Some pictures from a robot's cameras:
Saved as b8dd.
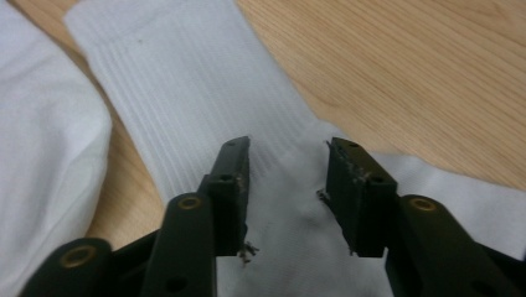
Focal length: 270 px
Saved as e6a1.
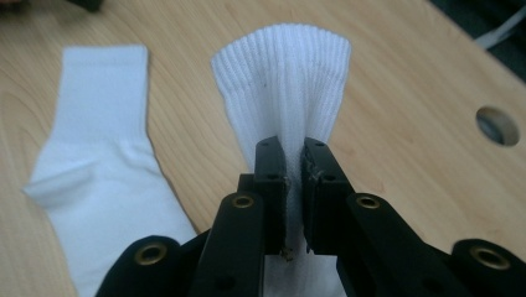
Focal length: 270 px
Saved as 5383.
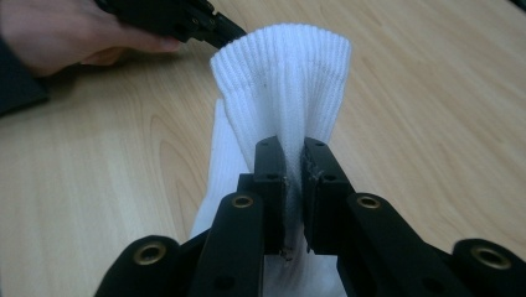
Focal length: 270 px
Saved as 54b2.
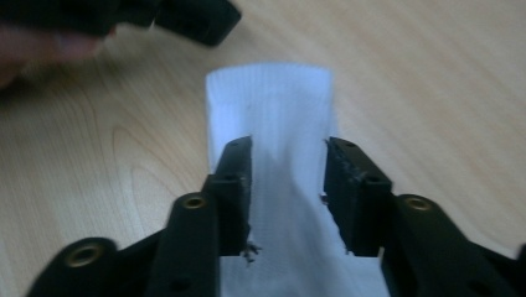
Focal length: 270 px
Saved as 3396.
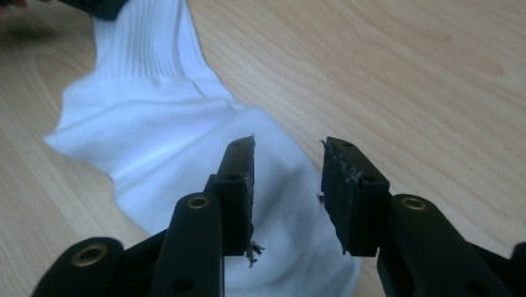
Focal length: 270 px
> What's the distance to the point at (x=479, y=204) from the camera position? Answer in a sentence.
It's roughly 15.7 cm from the lens.
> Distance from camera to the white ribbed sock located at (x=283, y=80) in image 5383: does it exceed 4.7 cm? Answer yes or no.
yes
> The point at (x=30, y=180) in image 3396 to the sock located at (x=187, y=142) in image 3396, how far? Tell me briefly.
approx 9.6 cm
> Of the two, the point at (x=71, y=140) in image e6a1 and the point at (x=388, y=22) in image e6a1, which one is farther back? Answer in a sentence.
The point at (x=388, y=22) in image e6a1 sits farther back.
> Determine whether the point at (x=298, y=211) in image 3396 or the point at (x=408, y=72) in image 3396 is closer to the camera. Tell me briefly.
Should be the point at (x=298, y=211) in image 3396.
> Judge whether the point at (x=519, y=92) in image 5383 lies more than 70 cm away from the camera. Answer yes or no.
no
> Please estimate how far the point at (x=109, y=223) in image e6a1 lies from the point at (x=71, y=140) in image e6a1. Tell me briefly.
~7.7 cm
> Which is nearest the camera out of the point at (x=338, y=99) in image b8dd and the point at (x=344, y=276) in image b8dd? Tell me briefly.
The point at (x=344, y=276) in image b8dd, I think.
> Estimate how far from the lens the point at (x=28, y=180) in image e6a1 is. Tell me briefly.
Close to 20.0 cm.
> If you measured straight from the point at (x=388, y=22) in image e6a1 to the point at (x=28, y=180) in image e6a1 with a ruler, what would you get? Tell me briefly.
About 40.5 cm.
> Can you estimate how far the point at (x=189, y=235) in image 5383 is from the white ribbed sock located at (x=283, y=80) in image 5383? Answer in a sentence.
My estimate is 14.2 cm.
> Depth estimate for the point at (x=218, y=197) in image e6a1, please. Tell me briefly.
21.6 cm from the camera.
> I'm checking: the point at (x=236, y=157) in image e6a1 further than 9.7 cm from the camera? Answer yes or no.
yes
